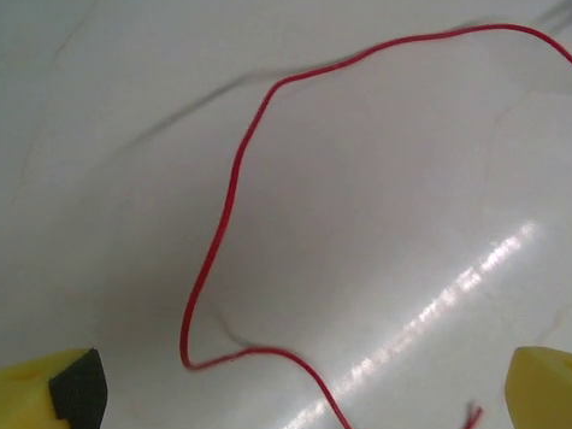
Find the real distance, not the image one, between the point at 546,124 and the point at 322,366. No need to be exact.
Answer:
5 inches
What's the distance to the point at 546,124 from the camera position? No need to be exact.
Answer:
7 inches
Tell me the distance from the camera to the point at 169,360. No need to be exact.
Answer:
6 inches
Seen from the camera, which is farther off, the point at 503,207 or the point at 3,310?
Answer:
the point at 503,207
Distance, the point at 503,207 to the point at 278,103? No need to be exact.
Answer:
4 inches
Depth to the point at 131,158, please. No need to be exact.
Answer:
6 inches
